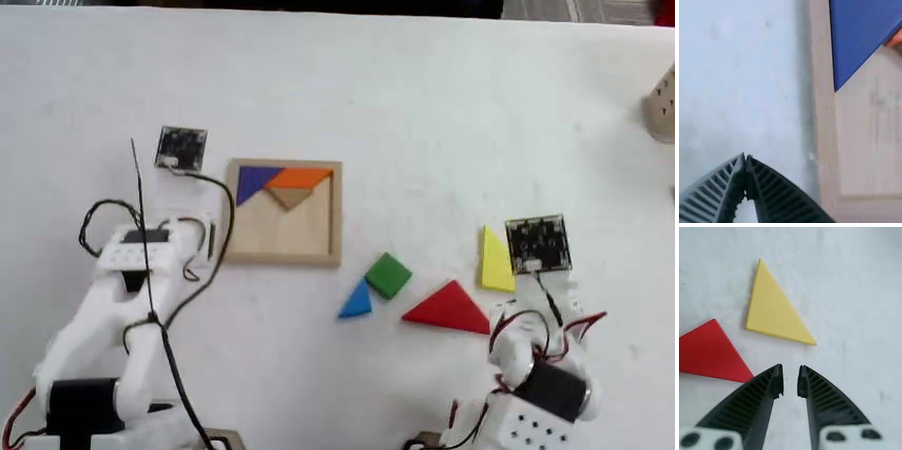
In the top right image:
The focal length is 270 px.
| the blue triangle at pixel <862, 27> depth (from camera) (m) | 0.13 |
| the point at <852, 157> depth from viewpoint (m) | 0.14 |
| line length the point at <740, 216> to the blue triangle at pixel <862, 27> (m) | 0.11 |
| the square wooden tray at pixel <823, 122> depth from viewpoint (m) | 0.13 |
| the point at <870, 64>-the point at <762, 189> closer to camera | point at <762, 189> |
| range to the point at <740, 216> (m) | 0.13 |
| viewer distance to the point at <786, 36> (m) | 0.14 |
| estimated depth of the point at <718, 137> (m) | 0.14 |
